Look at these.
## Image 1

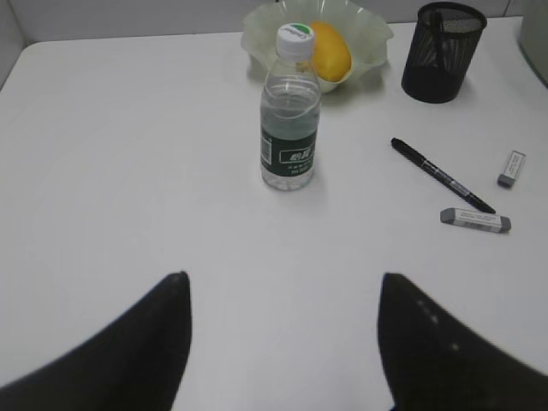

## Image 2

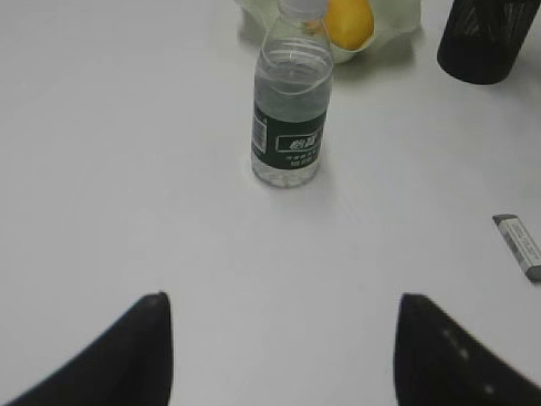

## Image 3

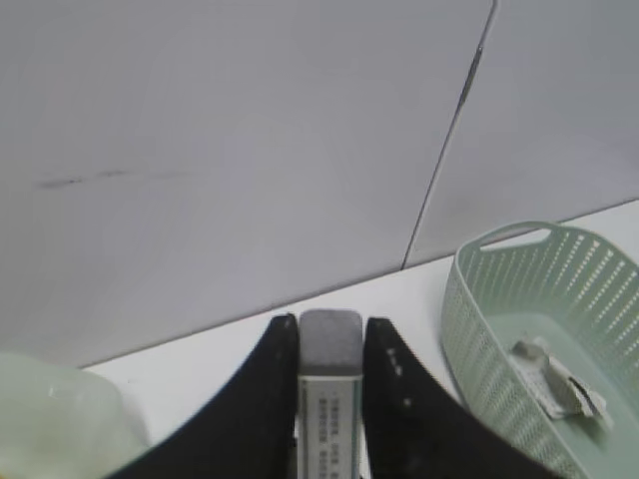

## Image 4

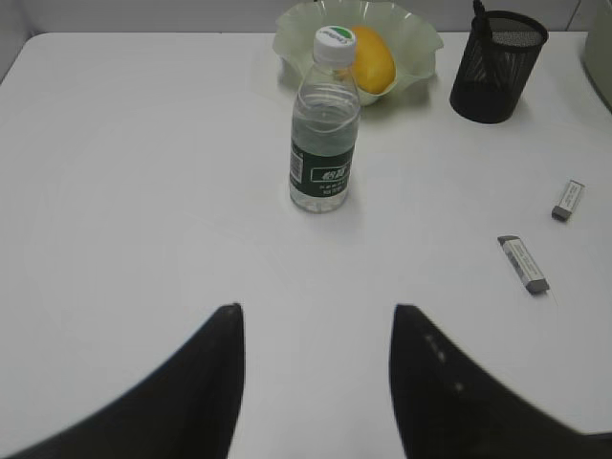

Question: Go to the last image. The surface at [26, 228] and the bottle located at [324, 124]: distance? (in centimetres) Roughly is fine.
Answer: ~29 centimetres.

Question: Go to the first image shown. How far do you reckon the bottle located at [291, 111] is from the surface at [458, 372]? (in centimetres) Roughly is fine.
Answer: ~33 centimetres.

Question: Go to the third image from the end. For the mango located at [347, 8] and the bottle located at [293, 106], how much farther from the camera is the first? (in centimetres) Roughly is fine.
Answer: ~16 centimetres.

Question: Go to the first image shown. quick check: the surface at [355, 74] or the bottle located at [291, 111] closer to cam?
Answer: The bottle located at [291, 111].

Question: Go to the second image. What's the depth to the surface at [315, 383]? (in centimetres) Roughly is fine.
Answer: ~36 centimetres.

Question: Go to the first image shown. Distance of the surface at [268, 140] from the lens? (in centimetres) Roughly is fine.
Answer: ~42 centimetres.

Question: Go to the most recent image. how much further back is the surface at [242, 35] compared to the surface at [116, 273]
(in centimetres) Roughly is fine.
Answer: ~27 centimetres.

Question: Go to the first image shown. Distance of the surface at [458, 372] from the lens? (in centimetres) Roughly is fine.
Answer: ~7 centimetres.

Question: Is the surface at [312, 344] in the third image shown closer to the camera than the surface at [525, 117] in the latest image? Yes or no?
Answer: Yes.

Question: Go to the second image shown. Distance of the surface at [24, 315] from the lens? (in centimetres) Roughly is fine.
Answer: ~37 centimetres.

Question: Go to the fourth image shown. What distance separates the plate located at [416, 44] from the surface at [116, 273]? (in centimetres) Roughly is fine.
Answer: ~45 centimetres.

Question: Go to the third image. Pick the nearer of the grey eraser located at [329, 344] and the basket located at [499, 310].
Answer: The grey eraser.

